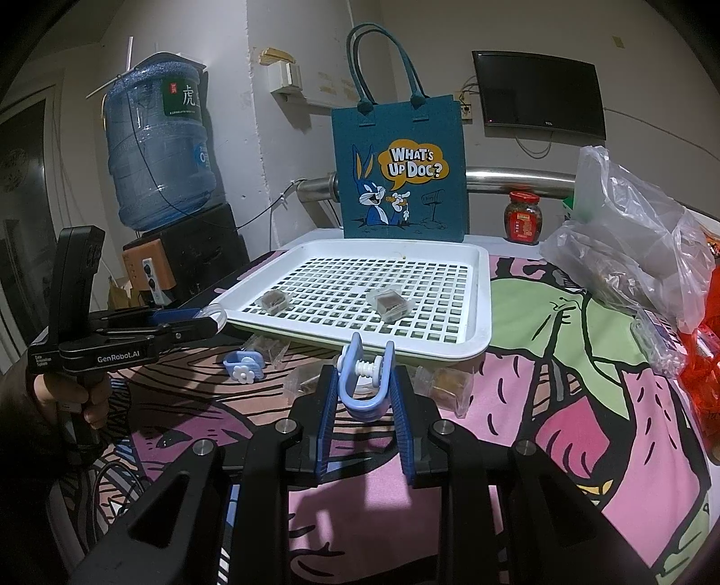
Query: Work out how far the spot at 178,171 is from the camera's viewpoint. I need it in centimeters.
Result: 43.7 cm
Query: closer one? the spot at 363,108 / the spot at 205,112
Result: the spot at 363,108
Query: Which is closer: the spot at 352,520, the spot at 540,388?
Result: the spot at 352,520
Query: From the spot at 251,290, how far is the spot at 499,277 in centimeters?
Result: 35.5 cm
